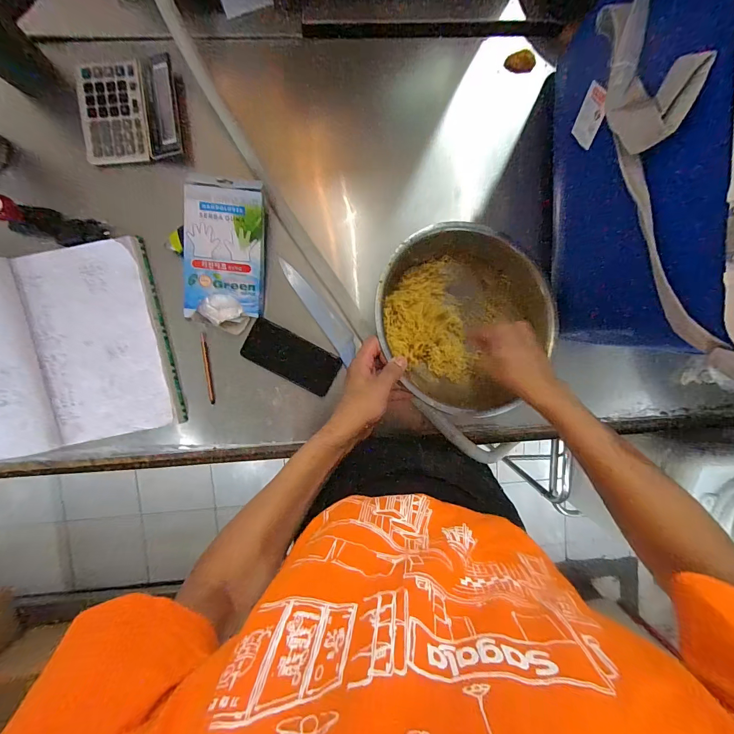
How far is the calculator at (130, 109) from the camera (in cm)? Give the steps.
Opposite edges: (130, 60), (130, 164)
Physical span parallel to the image plane ≈ 16.6 cm
Apparent span = 164 - 60 = 104 px
Focal length ≈ 360 px
Depth = focal length * physical span / apparent span = 360 * 16.6 / 104 = 57.5 cm
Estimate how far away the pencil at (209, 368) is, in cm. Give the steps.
Opposite edges: (202, 332), (213, 405)
Physical span parallel to the image plane ≈ 12.4 cm
Apparent span = sqrt((213 - 202)^2 + (405 - 332)^2) = 74 px
Depth = focal length * physical span / apparent span = 360 * 12.4 / 74 = 60.3 cm
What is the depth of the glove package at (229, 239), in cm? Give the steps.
Opposite edges: (190, 177), (189, 317)
Physical span parallel to the image plane ≈ 22.1 cm
Apparent span = sqrt((190 - 189)^2 + (317 - 177)^2) = 140 px
Depth = focal length * physical span / apparent span = 360 * 22.1 / 140 = 56.8 cm
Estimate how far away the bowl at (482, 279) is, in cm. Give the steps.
Opposite edges: (466, 222), (466, 414)
Physical span parallel to the image plane ≈ 29.8 cm
Apparent span = 414 - 222 = 192 px
Depth = focal length * physical span / apparent span = 360 * 29.8 / 192 = 55.9 cm
